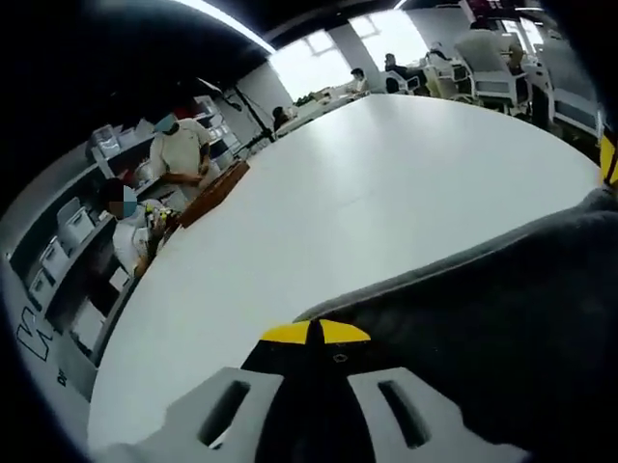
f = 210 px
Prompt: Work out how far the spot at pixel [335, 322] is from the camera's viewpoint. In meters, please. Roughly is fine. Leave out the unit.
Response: 0.11

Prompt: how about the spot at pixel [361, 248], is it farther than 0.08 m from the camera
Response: Yes

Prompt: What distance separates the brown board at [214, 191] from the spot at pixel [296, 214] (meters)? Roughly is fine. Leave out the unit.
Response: 0.53

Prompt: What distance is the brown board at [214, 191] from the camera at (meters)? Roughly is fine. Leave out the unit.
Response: 0.66

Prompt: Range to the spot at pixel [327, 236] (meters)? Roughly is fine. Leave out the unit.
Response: 0.20

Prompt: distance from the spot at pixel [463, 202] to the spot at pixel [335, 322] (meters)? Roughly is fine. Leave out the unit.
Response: 0.14

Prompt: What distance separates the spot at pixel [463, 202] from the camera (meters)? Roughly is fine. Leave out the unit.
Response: 0.14

